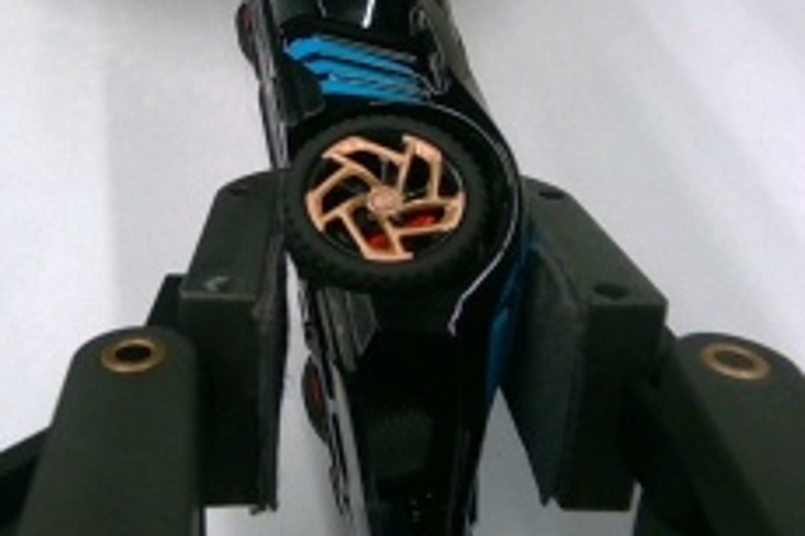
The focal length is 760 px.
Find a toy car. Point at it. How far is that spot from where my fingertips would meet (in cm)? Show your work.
Where the fingertips would meet: pixel (371, 219), depth ≈ 11.2 cm
Toy car: pixel (400, 201), depth ≈ 8.1 cm
Forward = object depth - fingertip depth = 8.1 - 11.2 = -3.1 cm
Right of the fingertips ≈ 0.1 cm
Down from the fingertips ≈ -0.4 cm
Total distance = sqrt(forward^2 + right^2 + down^2) = sqrt((-3.1)^2 + 0.1^2 + (-0.4)^2) = 3.1 cm
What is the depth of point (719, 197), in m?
0.15
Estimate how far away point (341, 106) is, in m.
0.09
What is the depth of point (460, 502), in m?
0.08
